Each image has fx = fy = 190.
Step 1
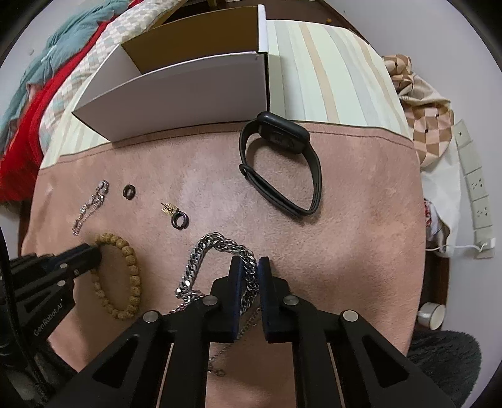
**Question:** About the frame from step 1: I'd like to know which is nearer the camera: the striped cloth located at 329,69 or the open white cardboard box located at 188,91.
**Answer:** The open white cardboard box

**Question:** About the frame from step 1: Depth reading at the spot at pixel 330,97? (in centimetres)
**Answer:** 15 cm

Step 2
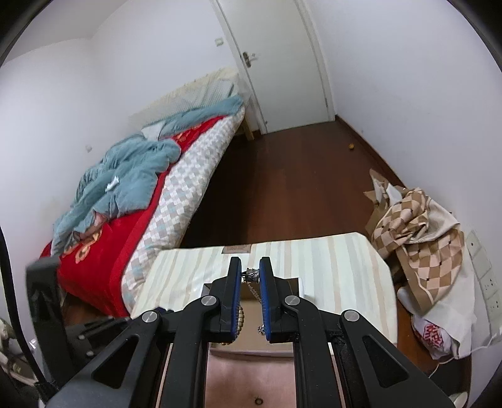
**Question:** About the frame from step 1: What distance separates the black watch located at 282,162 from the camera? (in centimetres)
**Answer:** 14 cm

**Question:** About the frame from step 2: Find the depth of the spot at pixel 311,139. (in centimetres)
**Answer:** 176 cm

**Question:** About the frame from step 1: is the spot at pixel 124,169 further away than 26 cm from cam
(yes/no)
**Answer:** No

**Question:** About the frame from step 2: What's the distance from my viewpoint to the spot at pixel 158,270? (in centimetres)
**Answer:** 49 cm

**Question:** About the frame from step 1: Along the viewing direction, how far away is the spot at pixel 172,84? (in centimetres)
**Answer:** 11 cm

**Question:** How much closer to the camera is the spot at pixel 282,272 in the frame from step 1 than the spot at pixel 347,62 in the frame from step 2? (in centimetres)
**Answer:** 88 cm

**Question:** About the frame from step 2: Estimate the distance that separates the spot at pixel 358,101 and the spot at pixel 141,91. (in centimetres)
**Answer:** 242 cm

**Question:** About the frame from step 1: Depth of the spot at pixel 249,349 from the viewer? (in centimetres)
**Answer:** 12 cm

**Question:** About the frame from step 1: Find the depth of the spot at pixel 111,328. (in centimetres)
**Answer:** 13 cm

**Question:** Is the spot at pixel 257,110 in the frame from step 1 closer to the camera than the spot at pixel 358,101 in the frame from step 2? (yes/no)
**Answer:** Yes

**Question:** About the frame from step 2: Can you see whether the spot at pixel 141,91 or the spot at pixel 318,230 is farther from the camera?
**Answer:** The spot at pixel 141,91

